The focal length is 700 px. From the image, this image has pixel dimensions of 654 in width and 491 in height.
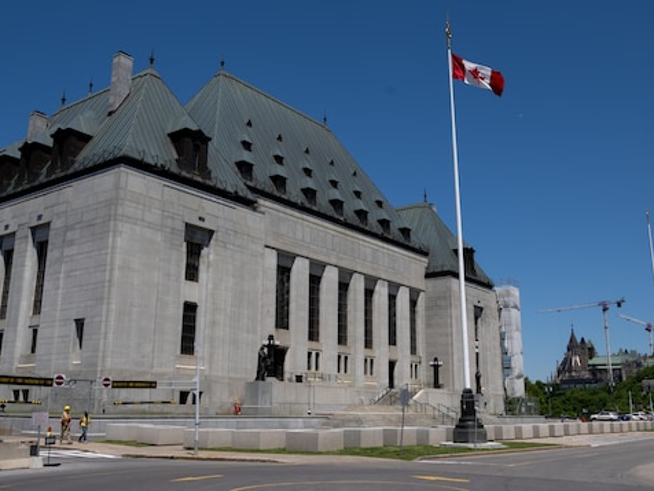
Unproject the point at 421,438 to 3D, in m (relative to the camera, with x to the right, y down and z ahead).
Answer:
(4.46, 9.12, 33.24)

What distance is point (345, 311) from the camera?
6499 centimetres

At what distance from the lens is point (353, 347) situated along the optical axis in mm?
63918

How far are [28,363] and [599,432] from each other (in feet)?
138

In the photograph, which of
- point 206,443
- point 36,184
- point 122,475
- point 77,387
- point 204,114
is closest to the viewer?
point 122,475

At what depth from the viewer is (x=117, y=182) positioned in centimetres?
4481

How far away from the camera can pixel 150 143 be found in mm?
48548

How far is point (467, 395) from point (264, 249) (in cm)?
2677

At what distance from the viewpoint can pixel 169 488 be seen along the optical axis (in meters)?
15.7

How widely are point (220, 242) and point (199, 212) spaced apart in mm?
2724

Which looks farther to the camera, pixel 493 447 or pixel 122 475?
pixel 493 447

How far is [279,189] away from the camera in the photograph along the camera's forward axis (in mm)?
59538

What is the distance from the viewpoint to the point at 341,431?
1151 inches

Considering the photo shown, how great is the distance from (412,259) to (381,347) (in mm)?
11766

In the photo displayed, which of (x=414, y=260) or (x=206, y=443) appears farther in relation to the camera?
(x=414, y=260)

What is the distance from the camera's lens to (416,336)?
2930 inches

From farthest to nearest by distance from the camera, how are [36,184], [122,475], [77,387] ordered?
[36,184] > [77,387] > [122,475]

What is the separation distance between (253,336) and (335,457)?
1058 inches

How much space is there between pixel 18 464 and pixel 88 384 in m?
20.4

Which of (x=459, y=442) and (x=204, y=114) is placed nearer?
(x=459, y=442)

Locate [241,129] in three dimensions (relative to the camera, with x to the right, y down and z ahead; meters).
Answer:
(-7.54, -10.14, 61.79)

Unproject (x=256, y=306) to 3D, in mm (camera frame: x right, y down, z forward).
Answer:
(-5312, 4544, 52830)

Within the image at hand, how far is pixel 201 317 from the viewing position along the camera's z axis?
48.6 m
